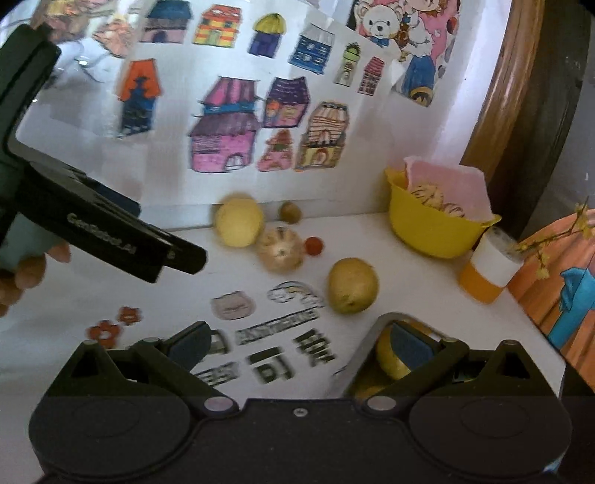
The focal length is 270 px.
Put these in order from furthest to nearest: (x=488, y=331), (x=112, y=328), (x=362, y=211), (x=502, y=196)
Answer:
(x=502, y=196), (x=362, y=211), (x=488, y=331), (x=112, y=328)

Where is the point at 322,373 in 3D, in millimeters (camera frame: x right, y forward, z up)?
(19, 223, -100)

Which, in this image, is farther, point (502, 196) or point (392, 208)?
point (502, 196)

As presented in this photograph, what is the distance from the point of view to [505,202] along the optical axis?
58.5 cm

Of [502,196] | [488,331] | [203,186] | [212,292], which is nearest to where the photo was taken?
[212,292]

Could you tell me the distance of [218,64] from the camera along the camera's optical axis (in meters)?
0.218

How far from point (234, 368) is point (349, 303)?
0.409 ft

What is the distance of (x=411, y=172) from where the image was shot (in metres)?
0.405

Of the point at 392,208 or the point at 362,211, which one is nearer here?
the point at 392,208

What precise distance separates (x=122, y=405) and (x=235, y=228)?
0.268m

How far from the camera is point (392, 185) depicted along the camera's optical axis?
42.5 cm

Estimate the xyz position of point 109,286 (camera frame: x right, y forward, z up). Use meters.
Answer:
(-0.185, 0.223, -0.029)

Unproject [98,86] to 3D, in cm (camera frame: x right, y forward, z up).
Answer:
(-18.8, 17.0, 15.9)

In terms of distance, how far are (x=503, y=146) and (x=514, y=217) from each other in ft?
0.861

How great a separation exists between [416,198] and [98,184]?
0.389 metres

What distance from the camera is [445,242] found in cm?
39.5

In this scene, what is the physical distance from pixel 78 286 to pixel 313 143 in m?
0.326

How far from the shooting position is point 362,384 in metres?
0.220

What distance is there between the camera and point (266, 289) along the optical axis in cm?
28.9

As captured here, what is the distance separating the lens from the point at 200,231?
33.4cm

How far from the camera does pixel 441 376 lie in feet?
0.213

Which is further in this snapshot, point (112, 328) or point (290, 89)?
point (290, 89)

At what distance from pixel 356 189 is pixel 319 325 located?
0.921ft
